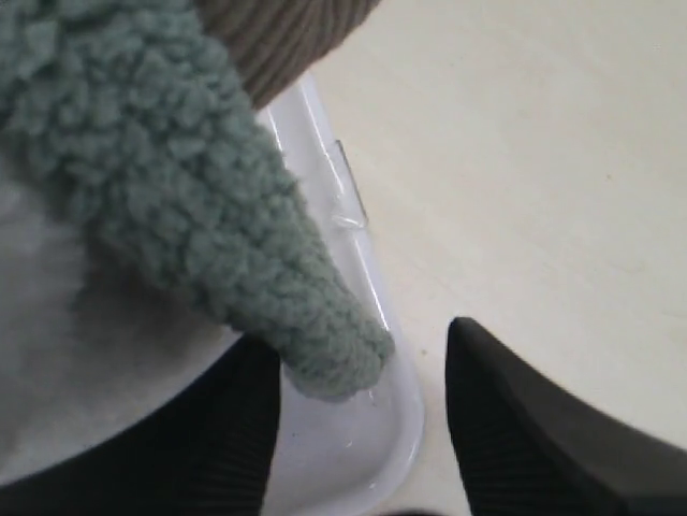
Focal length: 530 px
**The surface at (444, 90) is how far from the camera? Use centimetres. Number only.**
22.1

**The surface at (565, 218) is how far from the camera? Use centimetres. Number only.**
21.3

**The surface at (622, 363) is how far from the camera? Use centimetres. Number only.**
20.3

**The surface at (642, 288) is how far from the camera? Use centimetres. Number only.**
20.9

